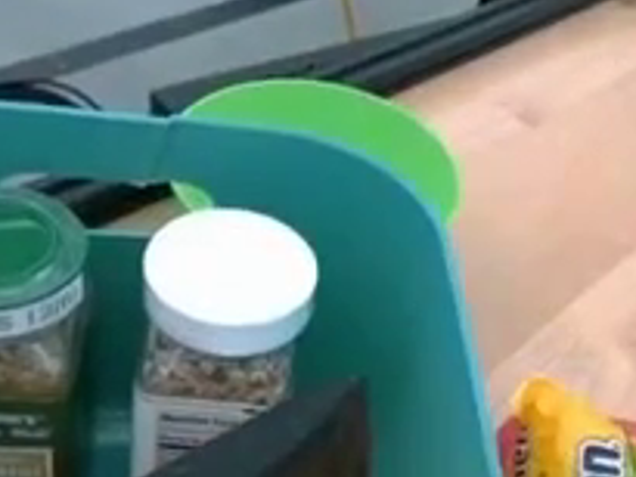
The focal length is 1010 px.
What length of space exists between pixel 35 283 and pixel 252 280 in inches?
2.03

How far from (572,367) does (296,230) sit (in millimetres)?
159

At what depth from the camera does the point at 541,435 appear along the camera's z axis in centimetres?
29.0

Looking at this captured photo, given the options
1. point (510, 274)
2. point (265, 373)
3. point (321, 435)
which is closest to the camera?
point (321, 435)

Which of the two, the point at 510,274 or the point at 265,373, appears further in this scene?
the point at 510,274

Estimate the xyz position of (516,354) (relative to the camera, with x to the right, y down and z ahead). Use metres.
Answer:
(0.083, 0.049, 0.417)

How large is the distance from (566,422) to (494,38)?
358mm

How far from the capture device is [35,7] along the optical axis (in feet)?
7.05

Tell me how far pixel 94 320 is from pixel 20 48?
1812 millimetres

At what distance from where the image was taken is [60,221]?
0.28 meters

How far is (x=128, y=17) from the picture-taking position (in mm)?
2170

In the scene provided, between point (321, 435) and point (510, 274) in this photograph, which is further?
point (510, 274)

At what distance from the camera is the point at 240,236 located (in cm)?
28.9

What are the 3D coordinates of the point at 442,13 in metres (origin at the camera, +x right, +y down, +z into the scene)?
(0.294, -0.530, 2.368)

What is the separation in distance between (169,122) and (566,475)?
0.15 metres

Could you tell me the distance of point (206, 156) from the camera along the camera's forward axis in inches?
12.35

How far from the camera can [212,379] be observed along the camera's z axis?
0.28 meters

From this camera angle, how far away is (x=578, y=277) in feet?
1.51

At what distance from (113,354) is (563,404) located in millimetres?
143

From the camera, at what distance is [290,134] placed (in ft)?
1.02

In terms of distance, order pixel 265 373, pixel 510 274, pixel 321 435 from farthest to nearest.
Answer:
1. pixel 510 274
2. pixel 265 373
3. pixel 321 435

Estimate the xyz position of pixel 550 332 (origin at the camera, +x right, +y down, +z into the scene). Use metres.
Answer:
(0.101, 0.041, 0.429)
